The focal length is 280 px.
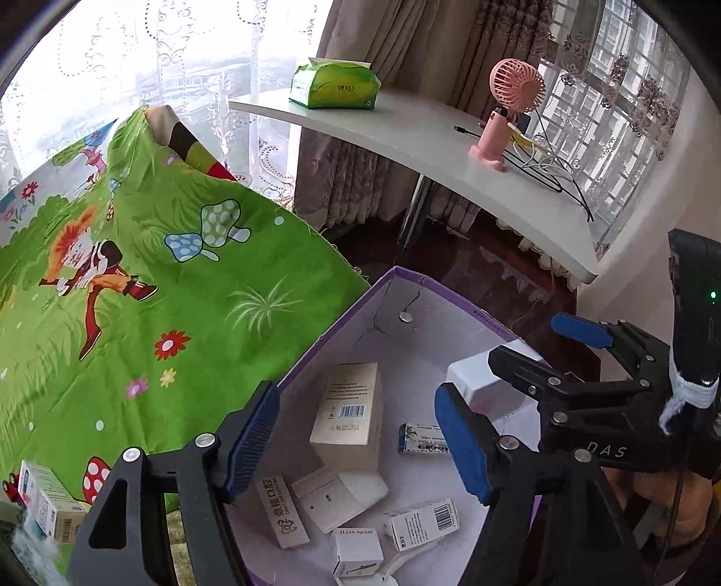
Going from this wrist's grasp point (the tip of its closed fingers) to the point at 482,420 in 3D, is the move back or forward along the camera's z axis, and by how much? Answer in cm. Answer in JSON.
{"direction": "back", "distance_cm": 4.6}

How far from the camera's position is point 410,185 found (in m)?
1.090

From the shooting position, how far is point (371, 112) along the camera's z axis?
0.403 meters

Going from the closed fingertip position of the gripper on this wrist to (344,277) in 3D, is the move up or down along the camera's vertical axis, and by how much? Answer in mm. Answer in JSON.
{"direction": "up", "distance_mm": 69}

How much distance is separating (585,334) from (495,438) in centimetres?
16.4

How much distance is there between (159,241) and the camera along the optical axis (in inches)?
9.05

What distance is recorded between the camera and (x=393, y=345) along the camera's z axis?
367 mm

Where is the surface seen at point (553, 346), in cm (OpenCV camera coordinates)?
(96.6, 17.0, 110.1)

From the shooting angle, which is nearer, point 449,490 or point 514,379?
point 514,379

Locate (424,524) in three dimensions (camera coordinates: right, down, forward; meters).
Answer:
(0.067, 0.207, 0.207)

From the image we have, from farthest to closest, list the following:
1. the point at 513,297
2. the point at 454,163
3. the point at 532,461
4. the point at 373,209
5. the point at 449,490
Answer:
the point at 513,297, the point at 373,209, the point at 454,163, the point at 449,490, the point at 532,461

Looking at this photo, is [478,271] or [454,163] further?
[478,271]

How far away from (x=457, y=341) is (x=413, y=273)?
0.102 metres

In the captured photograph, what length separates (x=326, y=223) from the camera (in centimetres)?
107.6

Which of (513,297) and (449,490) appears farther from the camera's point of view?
(513,297)

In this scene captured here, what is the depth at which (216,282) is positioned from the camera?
9.11 inches

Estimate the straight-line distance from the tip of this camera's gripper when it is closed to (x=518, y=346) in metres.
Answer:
0.105

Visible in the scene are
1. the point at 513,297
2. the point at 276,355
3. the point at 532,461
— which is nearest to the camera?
the point at 532,461

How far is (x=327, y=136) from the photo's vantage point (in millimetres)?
741

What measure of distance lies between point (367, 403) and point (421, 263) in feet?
3.865

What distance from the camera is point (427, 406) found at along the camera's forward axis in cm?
32.2

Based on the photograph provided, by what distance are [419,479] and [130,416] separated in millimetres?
296

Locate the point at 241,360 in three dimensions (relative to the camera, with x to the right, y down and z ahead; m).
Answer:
(-0.093, 0.040, 0.210)

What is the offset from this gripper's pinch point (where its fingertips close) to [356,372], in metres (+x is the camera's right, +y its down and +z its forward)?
(0.001, 0.026, 0.143)

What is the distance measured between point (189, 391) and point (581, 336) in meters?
0.313

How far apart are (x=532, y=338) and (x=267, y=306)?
1.334 m

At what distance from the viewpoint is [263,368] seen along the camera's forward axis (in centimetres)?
20.9
